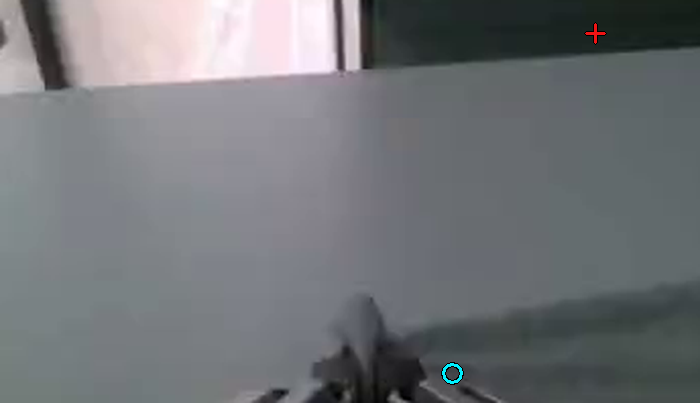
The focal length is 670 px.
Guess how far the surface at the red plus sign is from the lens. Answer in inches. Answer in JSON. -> {"answer_in": 54.4}
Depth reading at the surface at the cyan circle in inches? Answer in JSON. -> {"answer_in": 8.9}
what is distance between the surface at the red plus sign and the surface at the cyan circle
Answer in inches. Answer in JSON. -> {"answer_in": 51.5}
